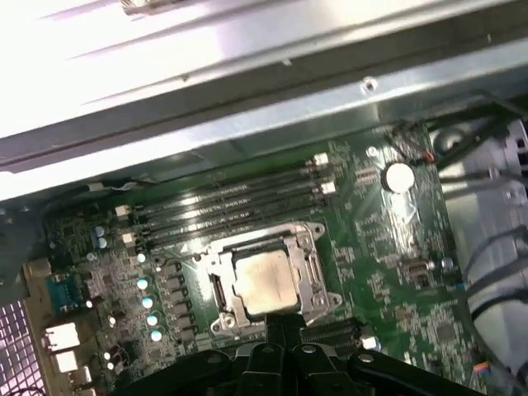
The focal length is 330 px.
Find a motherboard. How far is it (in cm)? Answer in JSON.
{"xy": [327, 231], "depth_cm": 25.2}
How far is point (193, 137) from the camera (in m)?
0.100
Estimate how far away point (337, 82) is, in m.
0.098
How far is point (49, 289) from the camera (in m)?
0.250
